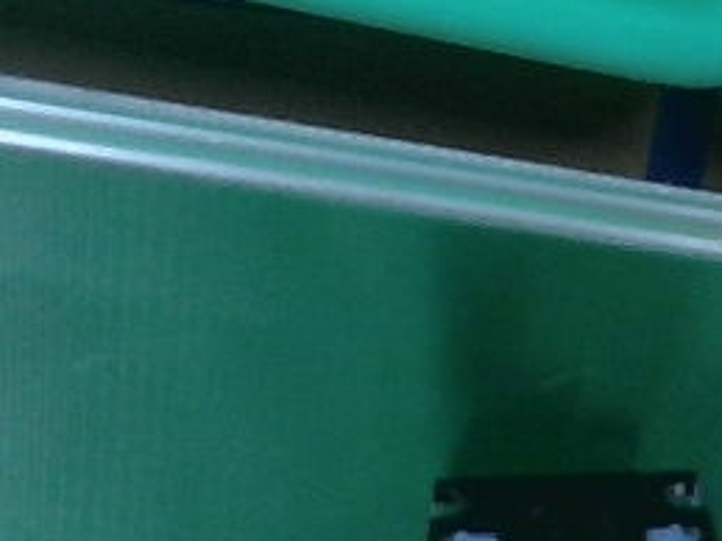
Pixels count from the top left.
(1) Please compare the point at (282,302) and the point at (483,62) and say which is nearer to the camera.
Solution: point at (282,302)
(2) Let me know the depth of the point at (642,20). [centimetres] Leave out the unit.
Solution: 18.5
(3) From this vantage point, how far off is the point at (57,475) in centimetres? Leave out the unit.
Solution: 16.8
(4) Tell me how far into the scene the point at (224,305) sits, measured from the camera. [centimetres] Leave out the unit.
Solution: 15.8
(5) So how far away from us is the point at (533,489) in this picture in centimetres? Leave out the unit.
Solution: 15.5
